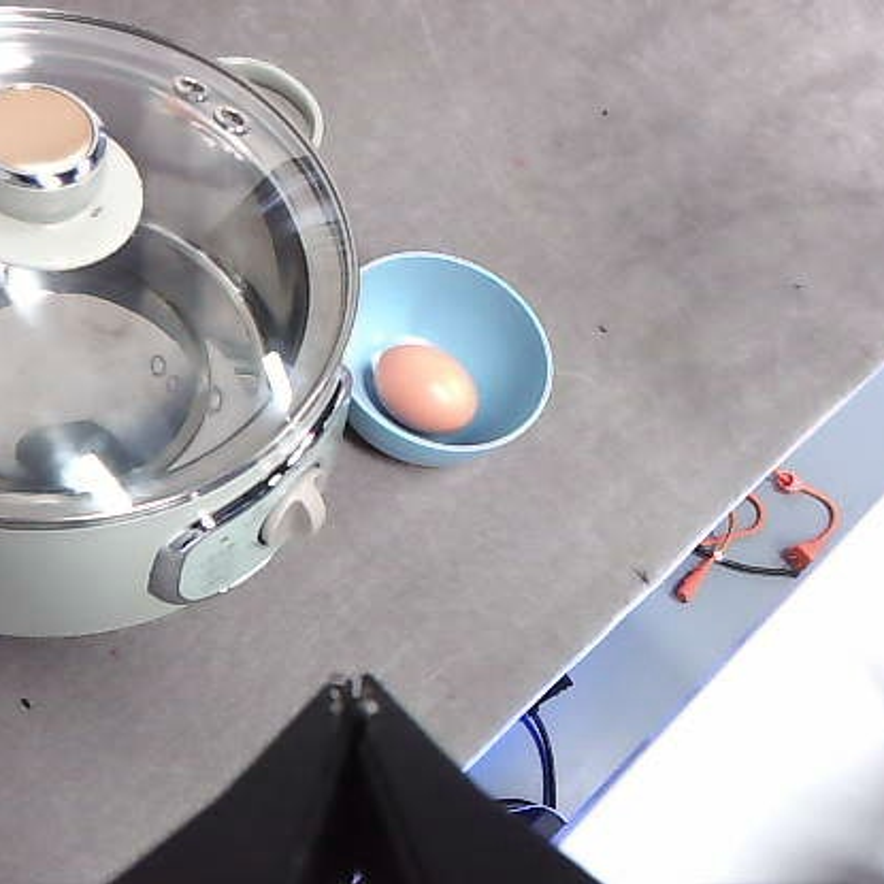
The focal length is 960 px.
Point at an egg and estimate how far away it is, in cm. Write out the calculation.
Position in the image: (424, 388)
Edge pixels: (375, 388), (476, 388)
Apparent size = 476 - 375 = 101 px
True size ≈ 5.2 cm
Distance = focal length × true size / apparent size = 960 × 5.2 / 101 = 49.4 cm
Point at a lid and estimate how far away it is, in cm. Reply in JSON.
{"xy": [22, 267], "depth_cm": 33.1}
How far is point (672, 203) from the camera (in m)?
0.641
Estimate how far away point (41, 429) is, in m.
0.450
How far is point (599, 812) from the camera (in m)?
0.462
